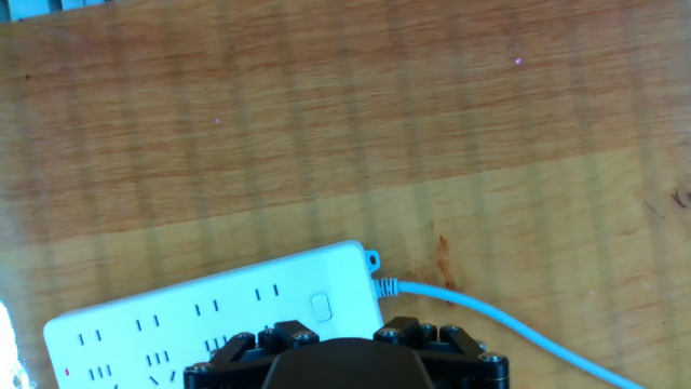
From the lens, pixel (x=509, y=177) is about 14 inches away.
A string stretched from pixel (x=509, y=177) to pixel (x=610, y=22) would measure 5 inches.
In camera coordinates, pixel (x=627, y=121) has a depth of 13 inches.
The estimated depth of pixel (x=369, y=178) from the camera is 14 inches.
